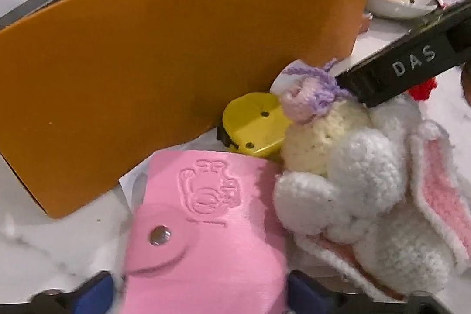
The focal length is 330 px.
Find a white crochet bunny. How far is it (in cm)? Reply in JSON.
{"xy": [368, 190], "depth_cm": 11.0}
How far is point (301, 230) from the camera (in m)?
0.137
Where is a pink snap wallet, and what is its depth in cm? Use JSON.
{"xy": [201, 246], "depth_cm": 13.9}
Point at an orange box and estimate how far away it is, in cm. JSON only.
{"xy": [157, 58], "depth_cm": 14.1}
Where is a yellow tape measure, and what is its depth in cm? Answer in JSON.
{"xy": [252, 123], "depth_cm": 18.7}
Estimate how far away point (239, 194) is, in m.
0.153
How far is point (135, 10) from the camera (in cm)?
11.5
